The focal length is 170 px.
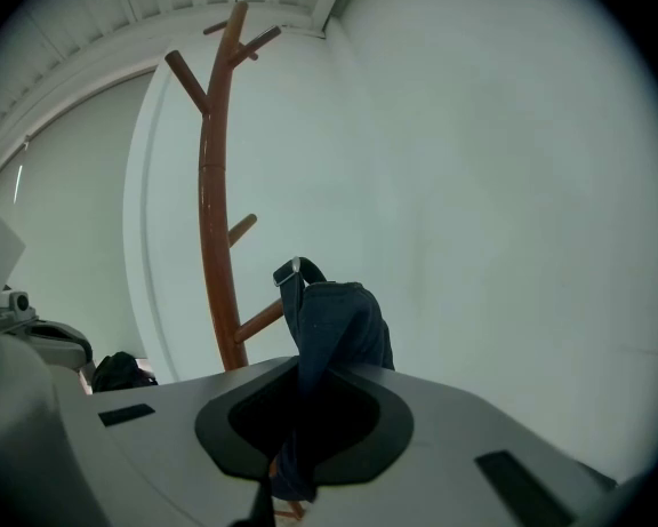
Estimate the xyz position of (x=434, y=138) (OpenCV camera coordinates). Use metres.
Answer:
(0.312, -0.360, 0.402)

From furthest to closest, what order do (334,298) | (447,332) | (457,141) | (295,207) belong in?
(295,207) → (447,332) → (457,141) → (334,298)

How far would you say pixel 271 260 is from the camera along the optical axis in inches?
23.64

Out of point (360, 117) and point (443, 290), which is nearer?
point (443, 290)

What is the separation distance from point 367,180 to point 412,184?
0.215 meters

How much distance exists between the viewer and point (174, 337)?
500 mm

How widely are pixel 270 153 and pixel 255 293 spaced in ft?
1.754

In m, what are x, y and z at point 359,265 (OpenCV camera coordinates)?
(0.122, 0.009, 0.689)

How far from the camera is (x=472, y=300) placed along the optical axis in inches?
15.54

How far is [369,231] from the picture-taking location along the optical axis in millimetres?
686

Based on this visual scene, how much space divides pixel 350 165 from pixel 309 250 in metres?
0.394

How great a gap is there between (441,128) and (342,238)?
487 mm

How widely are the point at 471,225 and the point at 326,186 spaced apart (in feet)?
1.634

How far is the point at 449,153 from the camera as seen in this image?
1.239 feet

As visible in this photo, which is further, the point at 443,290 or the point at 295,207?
the point at 295,207

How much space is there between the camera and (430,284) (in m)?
0.505

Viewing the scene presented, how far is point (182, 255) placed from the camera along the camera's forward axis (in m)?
0.503

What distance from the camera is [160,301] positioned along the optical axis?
0.480 meters

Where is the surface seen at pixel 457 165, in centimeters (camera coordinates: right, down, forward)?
(34.1, -25.8, 36.7)

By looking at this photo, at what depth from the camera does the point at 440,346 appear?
48.7 cm

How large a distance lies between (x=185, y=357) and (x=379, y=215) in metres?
0.972

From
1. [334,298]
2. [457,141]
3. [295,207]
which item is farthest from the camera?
[295,207]
